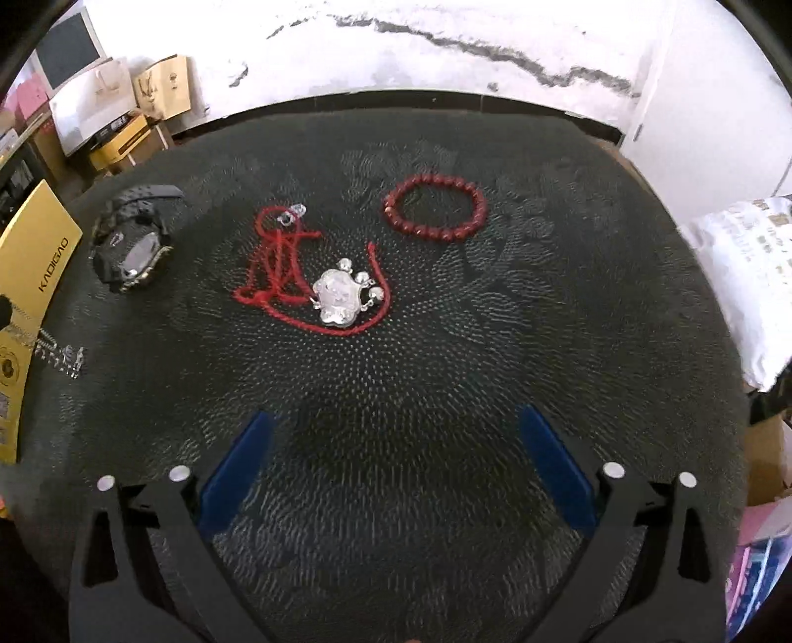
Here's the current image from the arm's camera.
Operator: For a 6 cm opening, is the silver pendant @ <339, 304> narrow enough?
Robot: yes
